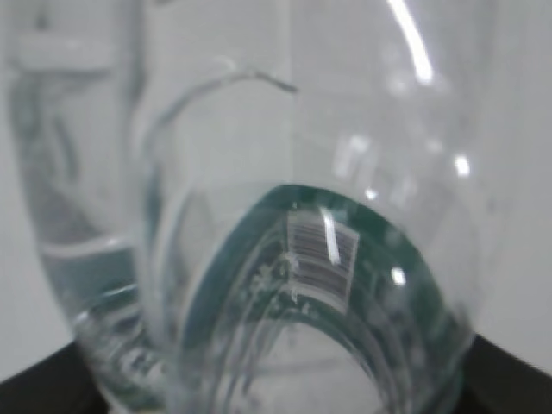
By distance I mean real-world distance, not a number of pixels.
Q: For the log: distance between the spot at x=497, y=301 and the spot at x=519, y=205?
A: around 2.2 inches
Q: Give me the depth of the spot at x=497, y=301.
A: around 9.7 inches
Q: The spot at x=513, y=132 is less than 5 inches from camera, true?
A: no
Q: If I drew a straight line from the spot at x=530, y=335 to the spot at x=492, y=325, how long would it be?
A: around 0.8 inches
Q: From where this photo was taken, how far away is the spot at x=530, y=335?
A: around 9.1 inches
Q: Can you tell how far the spot at x=26, y=201 is from the camera?
A: around 11.4 inches
Q: Depth of the spot at x=492, y=325 from the viewer?
A: around 9.6 inches
